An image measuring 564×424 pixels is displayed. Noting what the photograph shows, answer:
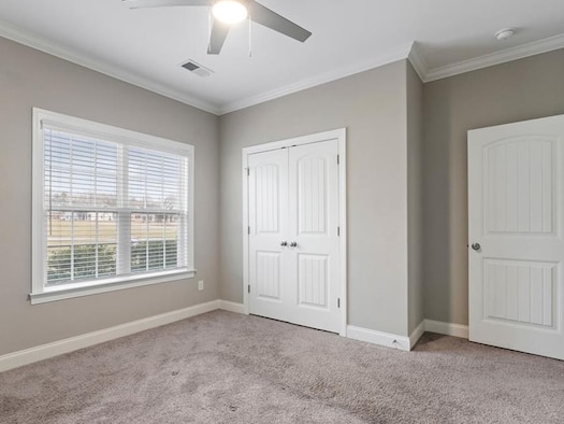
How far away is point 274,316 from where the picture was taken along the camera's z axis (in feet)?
13.3

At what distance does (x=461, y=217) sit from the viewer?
11.6ft

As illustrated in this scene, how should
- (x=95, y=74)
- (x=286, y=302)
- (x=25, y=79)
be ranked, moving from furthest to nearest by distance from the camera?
(x=286, y=302), (x=95, y=74), (x=25, y=79)

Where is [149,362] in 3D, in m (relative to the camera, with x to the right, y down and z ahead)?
(-1.13, 1.27, 2.72)

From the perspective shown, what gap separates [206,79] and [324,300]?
2787 millimetres

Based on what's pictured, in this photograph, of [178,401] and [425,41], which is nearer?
[178,401]

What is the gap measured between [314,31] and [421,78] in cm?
145

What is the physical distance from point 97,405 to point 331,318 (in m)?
2.31

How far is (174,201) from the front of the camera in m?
4.00

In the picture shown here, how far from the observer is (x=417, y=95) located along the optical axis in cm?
353

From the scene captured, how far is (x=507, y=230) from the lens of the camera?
3.22 m

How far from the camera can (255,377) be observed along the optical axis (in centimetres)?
252

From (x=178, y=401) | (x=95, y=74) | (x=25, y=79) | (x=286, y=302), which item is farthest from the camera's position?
(x=286, y=302)

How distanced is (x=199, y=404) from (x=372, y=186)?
7.94 feet

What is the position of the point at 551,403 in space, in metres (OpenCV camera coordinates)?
(1.74, 1.24, 2.27)

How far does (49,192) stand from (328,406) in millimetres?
2860

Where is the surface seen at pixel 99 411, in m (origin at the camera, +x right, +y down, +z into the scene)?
(-1.15, 1.25, 1.99)

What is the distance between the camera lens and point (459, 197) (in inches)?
140

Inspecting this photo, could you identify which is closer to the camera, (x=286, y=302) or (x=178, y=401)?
(x=178, y=401)

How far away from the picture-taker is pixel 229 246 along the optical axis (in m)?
4.49

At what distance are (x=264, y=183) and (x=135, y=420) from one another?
9.24 ft

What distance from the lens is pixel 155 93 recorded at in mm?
3746

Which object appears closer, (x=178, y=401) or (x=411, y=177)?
(x=178, y=401)
